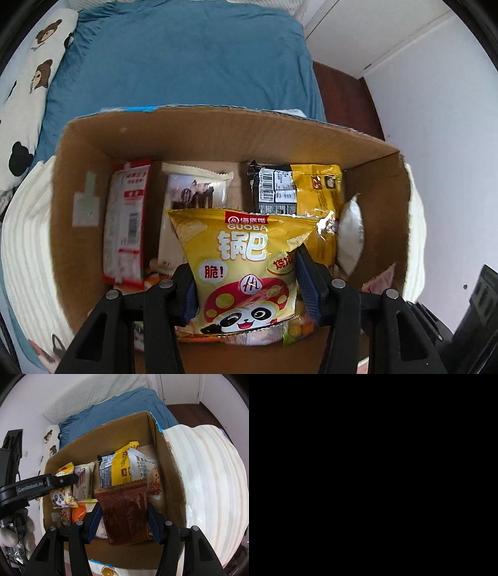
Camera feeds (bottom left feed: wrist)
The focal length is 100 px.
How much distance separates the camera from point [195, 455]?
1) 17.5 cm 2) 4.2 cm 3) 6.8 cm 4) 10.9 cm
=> 1
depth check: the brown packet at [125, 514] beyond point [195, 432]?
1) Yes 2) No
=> 2
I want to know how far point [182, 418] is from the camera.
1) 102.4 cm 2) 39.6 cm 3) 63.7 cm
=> 1
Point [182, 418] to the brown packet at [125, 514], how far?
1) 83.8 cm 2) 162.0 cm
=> 2
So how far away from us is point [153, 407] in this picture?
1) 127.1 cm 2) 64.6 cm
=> 2
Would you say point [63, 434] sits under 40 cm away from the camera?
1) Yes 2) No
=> 2
